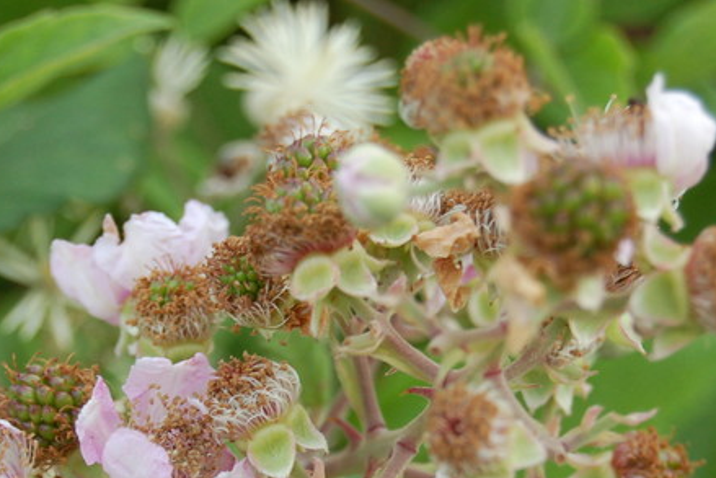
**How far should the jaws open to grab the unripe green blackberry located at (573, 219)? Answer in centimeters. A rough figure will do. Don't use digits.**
one centimetre

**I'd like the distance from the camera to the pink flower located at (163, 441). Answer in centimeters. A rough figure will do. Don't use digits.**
twenty centimetres

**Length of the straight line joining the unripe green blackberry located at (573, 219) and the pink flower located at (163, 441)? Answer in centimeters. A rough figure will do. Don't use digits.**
four centimetres

